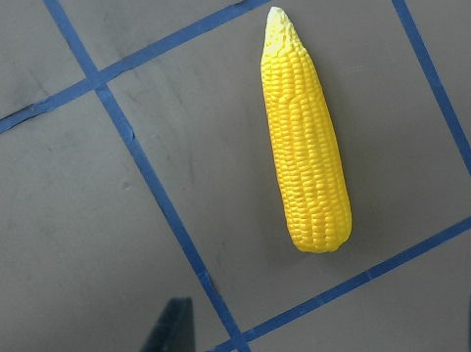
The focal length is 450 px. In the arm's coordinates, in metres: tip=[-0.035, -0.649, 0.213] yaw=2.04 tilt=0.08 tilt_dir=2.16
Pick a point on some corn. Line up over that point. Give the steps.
Corn: at (310, 177)
Spot straight below the gripper: (290, 202)
Gap right in the picture: about 0.014 m
Gap up in the picture: about 0.019 m
Picture right, in the arm's axes = (cos(yaw), sin(yaw)) = (cos(2.04), sin(2.04)) = (-0.452, 0.892)
Picture up, in the arm's axes = (-sin(yaw), cos(yaw)) = (-0.892, -0.452)
Move = gap right * picture right + gap up * picture up = 0.014 * (-0.452, 0.892) + 0.019 * (-0.892, -0.452) = (-0.023, 0.004) m
Target = tip + move = (-0.035, -0.649) + (-0.023, 0.004) = (-0.058, -0.645) m
Length of the move = sqrt((-0.023)^2 + 0.004^2) = 0.023 m
Already lined up (within 0.02 m)? 0.023 >= 0.02, so no
